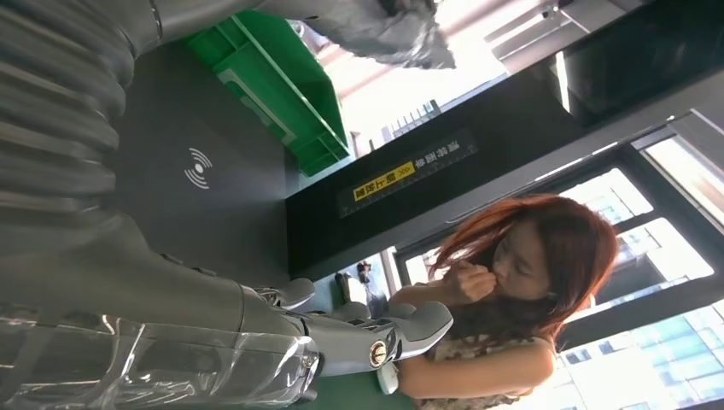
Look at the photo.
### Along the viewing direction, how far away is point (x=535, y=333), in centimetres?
~58.0 cm

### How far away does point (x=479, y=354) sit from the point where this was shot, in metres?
~0.578 m

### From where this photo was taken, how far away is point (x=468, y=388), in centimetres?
~55.5 cm

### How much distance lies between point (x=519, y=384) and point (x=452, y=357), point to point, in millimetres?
~103 mm

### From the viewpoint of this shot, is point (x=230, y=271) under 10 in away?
no

